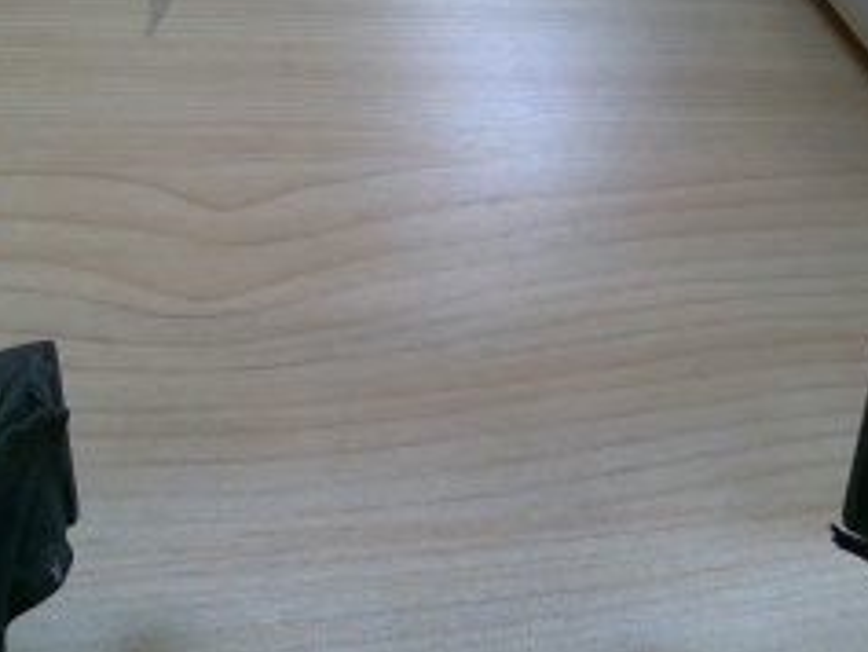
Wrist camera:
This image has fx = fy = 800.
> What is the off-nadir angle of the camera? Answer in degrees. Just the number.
41
